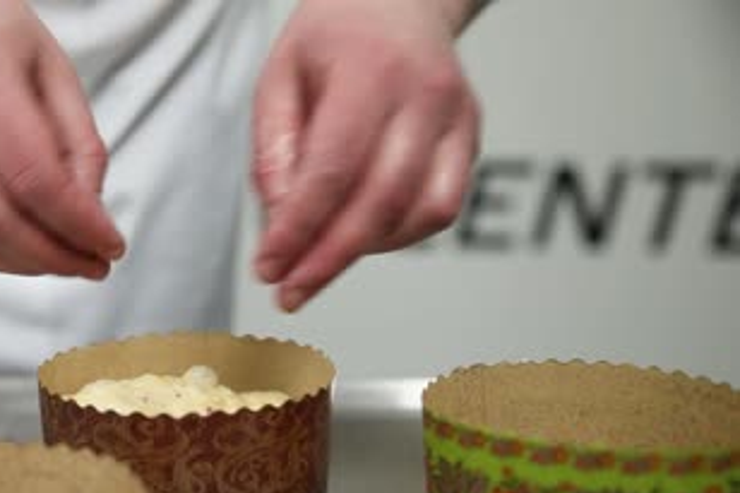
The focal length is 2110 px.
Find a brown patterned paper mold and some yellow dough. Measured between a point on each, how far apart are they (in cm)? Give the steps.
Brown patterned paper mold: at (212, 470), depth: about 76.2 cm
Yellow dough: at (174, 395), depth: about 82.1 cm
Difference across the image: about 2.8 cm
Depth difference = 82.1 - 76.2 = 5.9 cm
Distance = sqrt(difference across the image^2 + depth difference^2) = sqrt(2.8^2 + 5.9^2) = 6.5 cm
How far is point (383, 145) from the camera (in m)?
0.77
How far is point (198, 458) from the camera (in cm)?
76.0
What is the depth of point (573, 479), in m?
0.70
